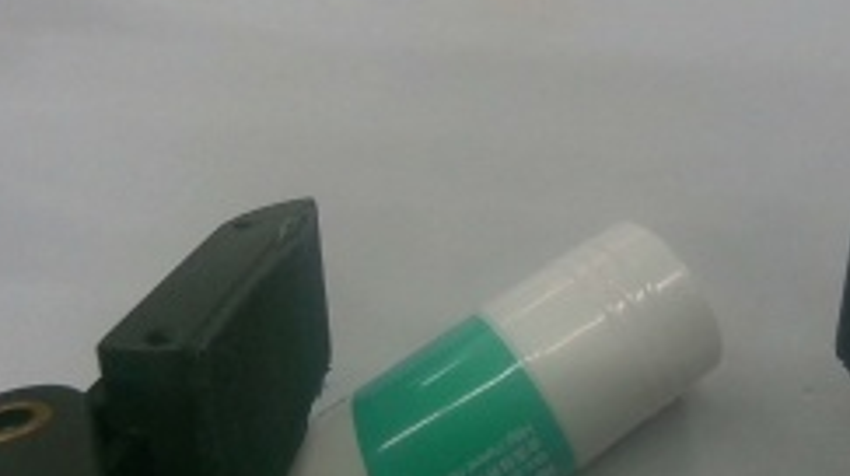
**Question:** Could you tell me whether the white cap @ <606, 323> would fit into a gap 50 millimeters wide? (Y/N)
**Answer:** Y

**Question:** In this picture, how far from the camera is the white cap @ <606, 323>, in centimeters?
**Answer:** 10.0 centimeters

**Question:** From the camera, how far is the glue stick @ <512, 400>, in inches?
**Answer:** 3.8 inches

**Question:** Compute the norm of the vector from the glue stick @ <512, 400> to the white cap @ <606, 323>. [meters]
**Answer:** 0.016 meters

